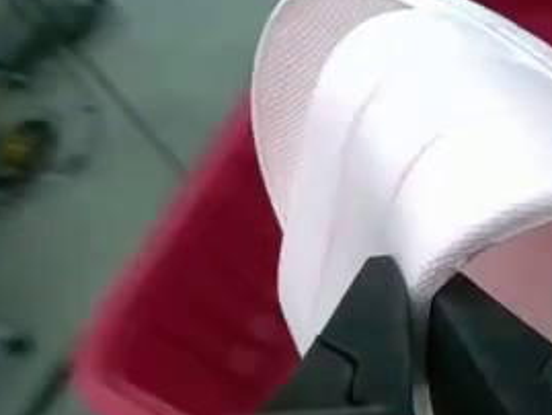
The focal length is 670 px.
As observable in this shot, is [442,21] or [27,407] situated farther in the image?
[27,407]

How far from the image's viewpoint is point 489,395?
0.07 metres

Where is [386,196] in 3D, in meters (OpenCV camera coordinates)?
(0.020, -0.002, 0.120)

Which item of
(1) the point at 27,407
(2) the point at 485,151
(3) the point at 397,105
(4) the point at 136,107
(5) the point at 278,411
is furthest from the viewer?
(4) the point at 136,107

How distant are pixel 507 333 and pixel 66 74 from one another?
2914 millimetres

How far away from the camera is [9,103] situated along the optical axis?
287.1 cm

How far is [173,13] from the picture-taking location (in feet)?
8.89

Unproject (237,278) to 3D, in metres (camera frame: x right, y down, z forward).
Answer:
(-0.028, 0.054, 0.524)

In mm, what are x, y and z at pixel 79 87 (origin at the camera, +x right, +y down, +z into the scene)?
(-769, -479, 2716)

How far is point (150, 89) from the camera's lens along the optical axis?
250.2 cm

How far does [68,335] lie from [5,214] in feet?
2.20

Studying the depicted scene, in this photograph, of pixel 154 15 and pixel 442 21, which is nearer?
pixel 442 21

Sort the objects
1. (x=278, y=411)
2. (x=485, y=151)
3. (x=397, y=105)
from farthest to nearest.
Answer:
(x=397, y=105), (x=485, y=151), (x=278, y=411)

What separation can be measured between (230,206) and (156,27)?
93.19 inches

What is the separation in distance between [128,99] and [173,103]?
0.23 m

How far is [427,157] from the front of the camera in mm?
115

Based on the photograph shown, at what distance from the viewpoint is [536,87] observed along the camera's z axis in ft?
0.40

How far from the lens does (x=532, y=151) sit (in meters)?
0.11

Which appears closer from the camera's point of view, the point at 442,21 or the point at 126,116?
the point at 442,21

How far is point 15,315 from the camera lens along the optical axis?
7.111ft

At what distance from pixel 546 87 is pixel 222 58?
2.36 meters

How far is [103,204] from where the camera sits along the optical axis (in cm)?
227.3

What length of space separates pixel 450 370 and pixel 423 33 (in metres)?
0.08
